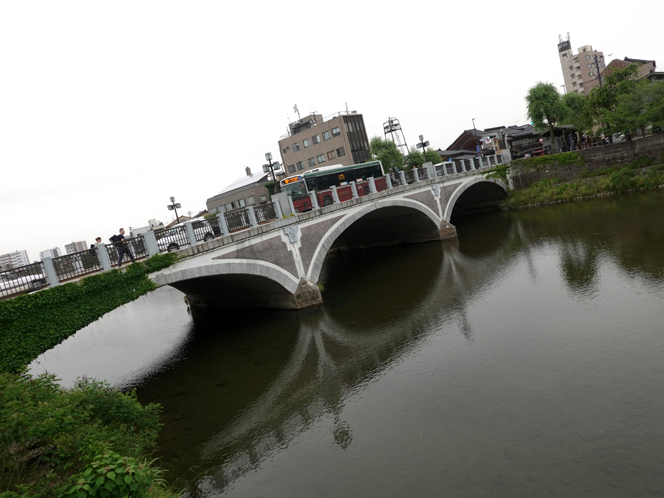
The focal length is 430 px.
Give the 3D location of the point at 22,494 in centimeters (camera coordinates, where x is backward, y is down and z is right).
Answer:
(-543, 308, -387)

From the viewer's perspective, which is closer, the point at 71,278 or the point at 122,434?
the point at 122,434

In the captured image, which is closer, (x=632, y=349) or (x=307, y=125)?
(x=632, y=349)

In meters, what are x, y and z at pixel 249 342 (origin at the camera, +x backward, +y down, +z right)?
(-16.95, 3.67, -3.23)

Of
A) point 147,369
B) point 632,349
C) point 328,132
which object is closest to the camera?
point 632,349

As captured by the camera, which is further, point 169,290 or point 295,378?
point 169,290

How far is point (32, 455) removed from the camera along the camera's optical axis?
681 cm

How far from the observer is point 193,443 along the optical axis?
1019 cm

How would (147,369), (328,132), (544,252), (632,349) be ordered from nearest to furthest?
(632,349) → (147,369) → (544,252) → (328,132)

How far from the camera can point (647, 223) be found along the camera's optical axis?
21422 mm

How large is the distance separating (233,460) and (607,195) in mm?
34249

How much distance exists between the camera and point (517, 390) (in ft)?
30.8

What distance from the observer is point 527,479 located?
6.85 m

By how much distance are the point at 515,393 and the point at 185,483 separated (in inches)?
279

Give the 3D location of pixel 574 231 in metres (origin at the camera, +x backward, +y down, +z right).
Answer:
(-23.89, -0.96, 13.37)

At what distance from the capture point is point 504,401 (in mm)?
9078

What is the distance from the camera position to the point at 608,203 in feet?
98.5

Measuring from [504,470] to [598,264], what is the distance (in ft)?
41.8

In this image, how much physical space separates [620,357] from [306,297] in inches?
500

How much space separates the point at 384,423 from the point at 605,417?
4.17 meters

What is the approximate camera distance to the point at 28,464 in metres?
6.79

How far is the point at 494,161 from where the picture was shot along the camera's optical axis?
3853cm

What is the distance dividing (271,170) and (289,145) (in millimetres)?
35675
